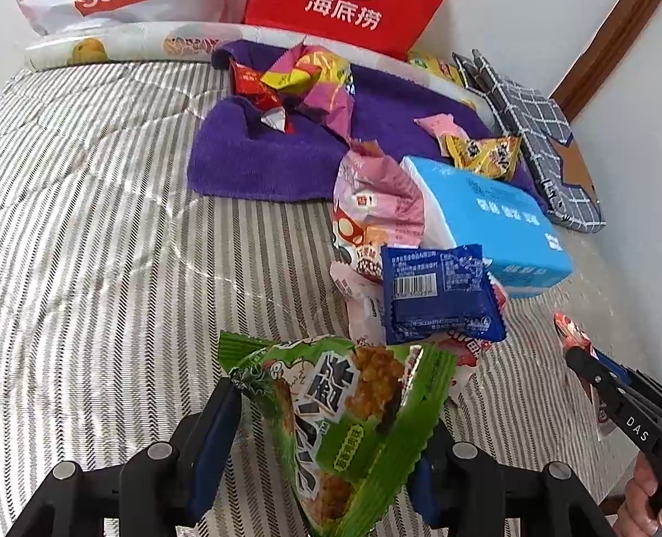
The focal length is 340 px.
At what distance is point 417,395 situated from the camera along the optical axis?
0.245 ft

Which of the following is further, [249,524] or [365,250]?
[365,250]

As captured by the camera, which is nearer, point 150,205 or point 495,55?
point 150,205

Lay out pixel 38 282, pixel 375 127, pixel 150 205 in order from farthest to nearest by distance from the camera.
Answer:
pixel 375 127, pixel 150 205, pixel 38 282

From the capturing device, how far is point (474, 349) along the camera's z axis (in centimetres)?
17.2

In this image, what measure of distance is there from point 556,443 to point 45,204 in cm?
41.4

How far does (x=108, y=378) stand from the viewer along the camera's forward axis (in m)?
0.125

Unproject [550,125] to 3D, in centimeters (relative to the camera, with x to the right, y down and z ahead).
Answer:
(42.4, -28.5, 51.0)

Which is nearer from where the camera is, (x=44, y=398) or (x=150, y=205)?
(x=44, y=398)

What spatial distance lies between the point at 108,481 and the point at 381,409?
0.237ft

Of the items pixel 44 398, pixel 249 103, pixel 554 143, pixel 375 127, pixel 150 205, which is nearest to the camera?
pixel 44 398

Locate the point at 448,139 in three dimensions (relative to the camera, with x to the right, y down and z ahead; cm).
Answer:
(13.3, -14.9, 34.9)

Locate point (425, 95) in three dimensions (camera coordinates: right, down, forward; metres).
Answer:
(0.126, -0.232, 0.396)

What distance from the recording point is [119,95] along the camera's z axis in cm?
23.9

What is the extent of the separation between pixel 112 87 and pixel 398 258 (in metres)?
0.309

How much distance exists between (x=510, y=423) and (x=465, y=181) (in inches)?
6.75

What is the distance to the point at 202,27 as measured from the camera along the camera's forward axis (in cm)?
27.5

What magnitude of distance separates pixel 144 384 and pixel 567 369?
33.2 centimetres

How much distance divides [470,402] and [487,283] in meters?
0.083

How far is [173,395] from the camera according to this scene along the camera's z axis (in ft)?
0.439

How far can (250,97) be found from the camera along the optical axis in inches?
9.09

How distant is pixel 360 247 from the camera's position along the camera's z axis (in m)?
0.192

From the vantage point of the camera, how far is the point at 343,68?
26.2cm
